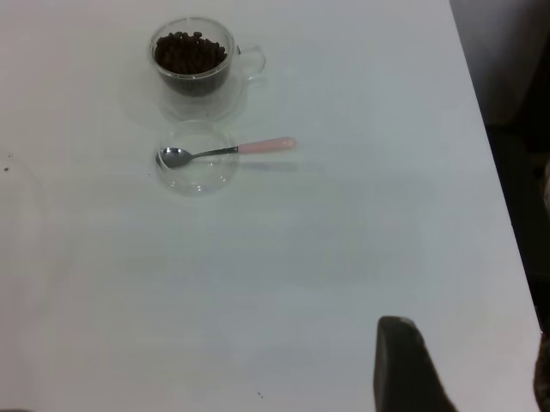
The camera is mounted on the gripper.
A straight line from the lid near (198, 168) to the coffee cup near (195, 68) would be 4.0 inches long.
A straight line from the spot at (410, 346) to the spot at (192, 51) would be 18.7 inches long.
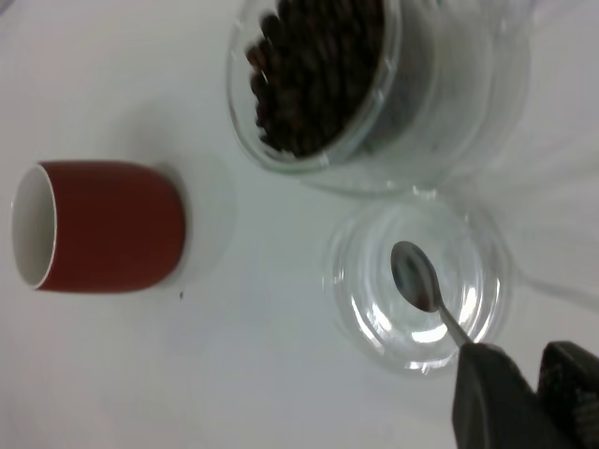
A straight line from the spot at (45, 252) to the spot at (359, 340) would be 8.5 inches long.
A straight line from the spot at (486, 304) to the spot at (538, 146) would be 2.7 inches long.
